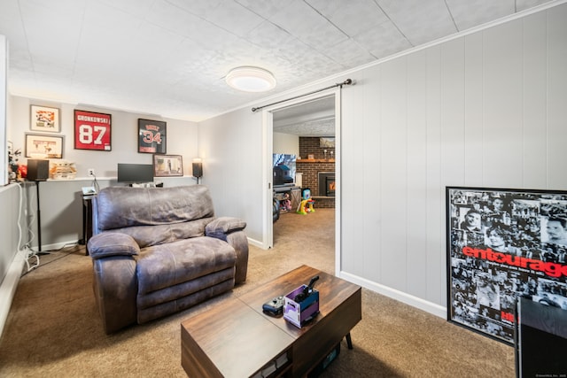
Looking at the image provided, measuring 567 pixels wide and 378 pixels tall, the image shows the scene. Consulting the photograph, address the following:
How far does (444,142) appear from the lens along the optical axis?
202cm

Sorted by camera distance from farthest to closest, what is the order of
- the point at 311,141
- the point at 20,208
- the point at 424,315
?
1. the point at 311,141
2. the point at 20,208
3. the point at 424,315

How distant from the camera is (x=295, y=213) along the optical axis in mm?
7023

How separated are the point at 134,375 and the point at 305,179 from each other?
693 cm

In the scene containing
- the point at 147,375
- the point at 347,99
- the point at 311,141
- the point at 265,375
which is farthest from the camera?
the point at 311,141

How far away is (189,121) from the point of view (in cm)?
514

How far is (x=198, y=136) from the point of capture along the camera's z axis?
5.24 meters

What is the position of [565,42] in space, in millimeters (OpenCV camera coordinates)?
(1776, -925, 1540)

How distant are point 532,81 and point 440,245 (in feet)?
4.33

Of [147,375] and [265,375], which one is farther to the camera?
[147,375]

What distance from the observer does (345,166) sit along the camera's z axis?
105 inches

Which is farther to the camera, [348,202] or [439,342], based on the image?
[348,202]

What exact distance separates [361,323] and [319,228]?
3244 millimetres

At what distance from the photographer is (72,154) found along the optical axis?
3.87m

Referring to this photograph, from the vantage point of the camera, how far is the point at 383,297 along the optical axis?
2363mm

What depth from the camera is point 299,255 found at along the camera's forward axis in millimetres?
3529

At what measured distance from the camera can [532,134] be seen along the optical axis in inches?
65.2

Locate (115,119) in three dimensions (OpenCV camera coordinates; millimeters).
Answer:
(-2918, -1201, 4254)

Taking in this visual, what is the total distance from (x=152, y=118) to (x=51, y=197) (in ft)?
6.70

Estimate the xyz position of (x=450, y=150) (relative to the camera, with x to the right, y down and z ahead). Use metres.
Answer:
(1.36, -0.31, 1.99)

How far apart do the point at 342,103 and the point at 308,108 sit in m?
1.72

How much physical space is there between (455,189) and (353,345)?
1426mm

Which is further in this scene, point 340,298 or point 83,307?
point 83,307
